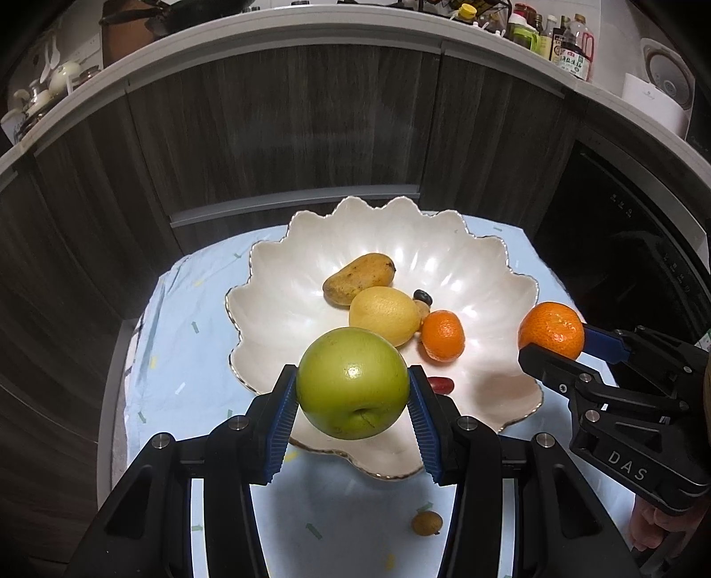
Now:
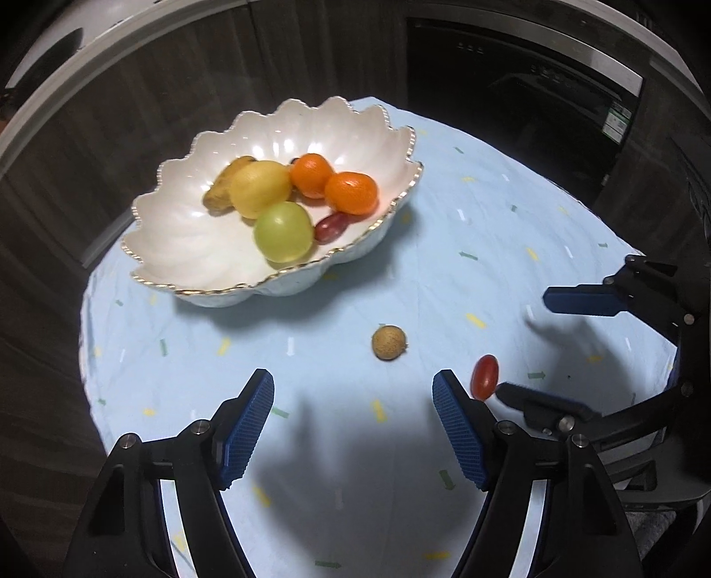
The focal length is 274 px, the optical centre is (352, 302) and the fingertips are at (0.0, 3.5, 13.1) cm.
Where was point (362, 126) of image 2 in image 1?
[508, 290]
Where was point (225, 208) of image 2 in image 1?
[344, 305]
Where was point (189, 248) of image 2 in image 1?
[292, 331]
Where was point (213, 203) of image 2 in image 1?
[334, 295]
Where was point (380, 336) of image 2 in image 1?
[423, 520]
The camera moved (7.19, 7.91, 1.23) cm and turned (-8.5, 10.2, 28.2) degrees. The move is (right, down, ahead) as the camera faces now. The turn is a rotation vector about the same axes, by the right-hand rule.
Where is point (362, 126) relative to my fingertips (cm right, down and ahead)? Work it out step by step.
In image 1: (508, 290)
Lens distortion: too large to triangulate
Estimated depth: about 25.2 cm
Right of the camera: about 1.1 cm
Down from the camera: about -19.1 cm
Offset = (right, down, depth) - fingertips = (1.1, -19.1, 25.2) - (0.0, 3.5, 13.1) = (1.1, -22.6, 12.1) cm
Would closing now pinch that exact spot? no
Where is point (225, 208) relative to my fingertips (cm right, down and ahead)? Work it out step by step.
In image 1: (344, 305)
Lens distortion: too large to triangulate
Estimated depth: about 26.3 cm
Right of the camera: about -13.8 cm
Down from the camera: about -10.3 cm
Offset = (right, down, depth) - fingertips = (-13.8, -10.3, 26.3) - (0.0, 3.5, 13.1) = (-13.8, -13.8, 13.2) cm
Would closing now pinch that exact spot? no
